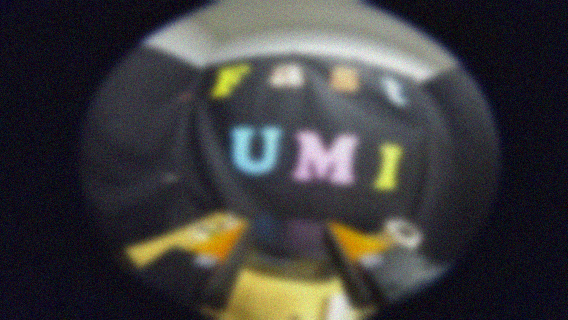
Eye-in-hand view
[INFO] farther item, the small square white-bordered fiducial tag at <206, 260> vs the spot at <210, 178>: The spot at <210, 178>.
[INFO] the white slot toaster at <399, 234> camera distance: 37.4 cm.
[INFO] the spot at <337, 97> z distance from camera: 76.1 cm.
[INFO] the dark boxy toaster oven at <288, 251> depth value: 31.5 cm.
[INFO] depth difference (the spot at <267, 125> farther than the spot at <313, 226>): 36.8 cm.
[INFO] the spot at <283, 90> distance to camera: 80.9 cm.
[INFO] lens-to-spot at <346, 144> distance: 76.5 cm.
